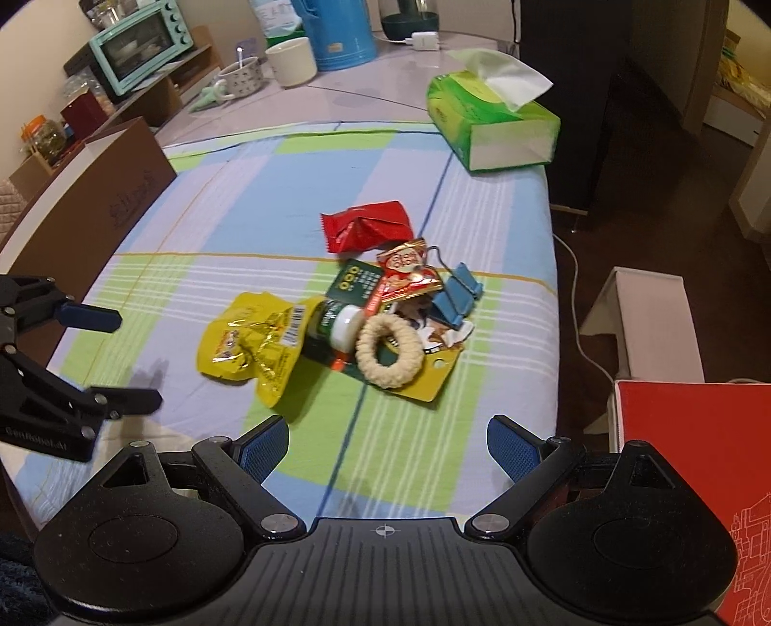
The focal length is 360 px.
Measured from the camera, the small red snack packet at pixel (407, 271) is 25.3 cm away.
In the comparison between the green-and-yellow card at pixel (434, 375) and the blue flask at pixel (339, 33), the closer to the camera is the green-and-yellow card.
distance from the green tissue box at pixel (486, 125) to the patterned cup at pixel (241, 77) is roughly 54.7 cm
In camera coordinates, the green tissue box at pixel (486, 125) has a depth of 27.6 cm.
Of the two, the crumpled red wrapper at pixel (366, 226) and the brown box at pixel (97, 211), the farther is the brown box.
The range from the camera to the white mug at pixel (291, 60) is 49.3 cm.
